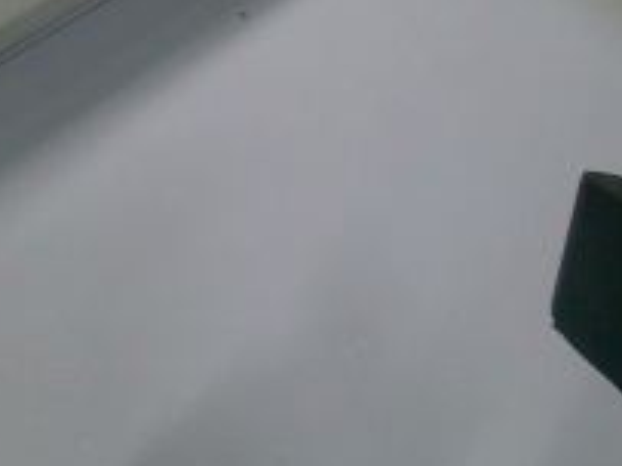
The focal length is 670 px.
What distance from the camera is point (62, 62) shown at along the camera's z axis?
216 mm

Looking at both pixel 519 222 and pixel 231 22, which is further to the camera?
pixel 231 22

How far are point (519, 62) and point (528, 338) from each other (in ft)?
0.34

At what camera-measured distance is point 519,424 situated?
161mm

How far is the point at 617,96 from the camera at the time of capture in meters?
0.23

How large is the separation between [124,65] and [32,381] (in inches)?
4.49

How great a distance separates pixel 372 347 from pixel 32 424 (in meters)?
0.08

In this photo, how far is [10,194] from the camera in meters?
0.18

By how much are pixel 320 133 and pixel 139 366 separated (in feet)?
0.30

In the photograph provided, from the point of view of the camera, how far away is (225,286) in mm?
173

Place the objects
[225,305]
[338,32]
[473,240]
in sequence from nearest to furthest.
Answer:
[225,305] < [473,240] < [338,32]

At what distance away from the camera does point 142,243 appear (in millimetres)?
178

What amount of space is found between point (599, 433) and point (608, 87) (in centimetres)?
12.1

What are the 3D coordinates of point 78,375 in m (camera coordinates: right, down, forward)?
(-0.056, 0.034, 0.154)

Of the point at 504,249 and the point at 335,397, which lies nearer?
the point at 335,397

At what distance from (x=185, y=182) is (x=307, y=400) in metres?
0.07

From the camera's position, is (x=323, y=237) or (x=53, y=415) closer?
(x=53, y=415)

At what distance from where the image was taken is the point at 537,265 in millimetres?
189

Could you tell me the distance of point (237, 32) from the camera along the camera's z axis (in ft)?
0.76

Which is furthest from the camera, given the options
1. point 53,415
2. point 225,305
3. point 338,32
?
point 338,32

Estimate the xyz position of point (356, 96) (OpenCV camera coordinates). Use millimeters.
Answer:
(14, -44, 219)

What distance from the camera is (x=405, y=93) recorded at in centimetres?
22.2

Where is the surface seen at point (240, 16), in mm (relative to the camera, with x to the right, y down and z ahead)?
(-26, -79, 238)
